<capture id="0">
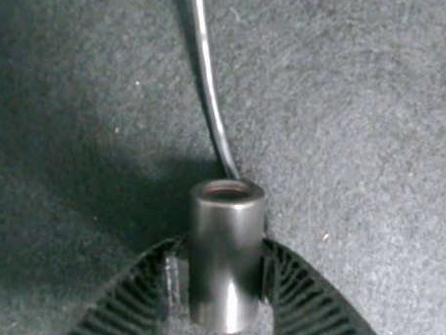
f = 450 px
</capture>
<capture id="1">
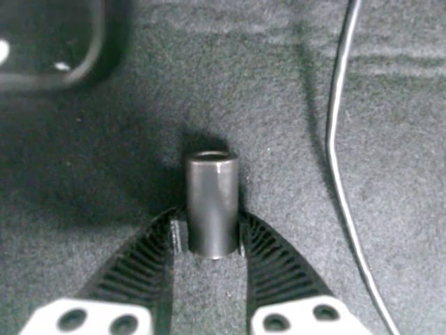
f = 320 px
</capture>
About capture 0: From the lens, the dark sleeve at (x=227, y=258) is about 4.2 inches away.
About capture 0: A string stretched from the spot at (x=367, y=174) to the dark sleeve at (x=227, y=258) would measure 2.0 inches.
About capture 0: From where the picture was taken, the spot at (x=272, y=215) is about 5.0 inches away.
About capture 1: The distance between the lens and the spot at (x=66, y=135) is 4.8 inches.
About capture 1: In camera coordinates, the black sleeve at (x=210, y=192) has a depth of 4.2 inches.
